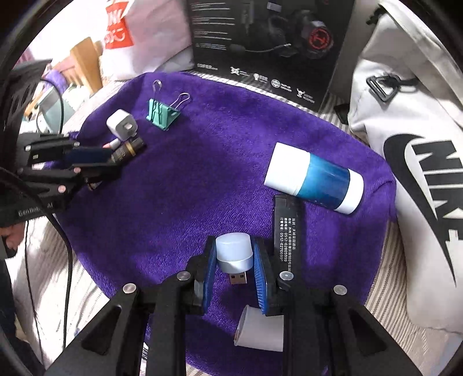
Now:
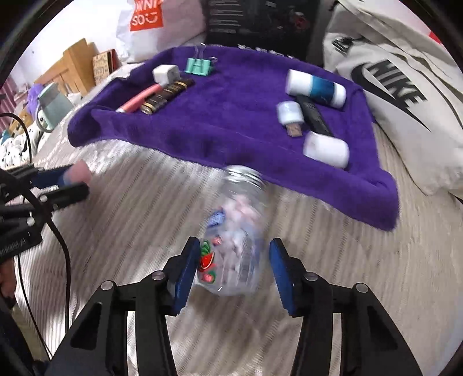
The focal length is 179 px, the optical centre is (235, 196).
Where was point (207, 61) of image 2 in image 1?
[166, 109]
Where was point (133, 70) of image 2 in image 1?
[88, 118]
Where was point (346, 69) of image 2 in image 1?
[379, 131]
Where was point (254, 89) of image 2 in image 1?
[218, 167]
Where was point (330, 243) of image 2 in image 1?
out of view
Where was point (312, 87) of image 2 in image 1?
[304, 187]
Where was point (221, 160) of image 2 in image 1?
hidden
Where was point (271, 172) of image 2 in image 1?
hidden
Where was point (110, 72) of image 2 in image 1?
hidden
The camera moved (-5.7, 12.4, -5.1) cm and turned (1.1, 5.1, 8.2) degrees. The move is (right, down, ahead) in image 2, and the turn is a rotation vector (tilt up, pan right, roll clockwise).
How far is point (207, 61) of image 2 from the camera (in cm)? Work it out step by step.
Match in image 1: (166, 109)
Lens distortion: too large to triangulate
Estimated depth ≈ 20.7 cm
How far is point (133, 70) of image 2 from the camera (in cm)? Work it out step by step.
Match in image 1: (88, 118)
Lens distortion: too large to triangulate
Estimated depth ≈ 18.9 cm
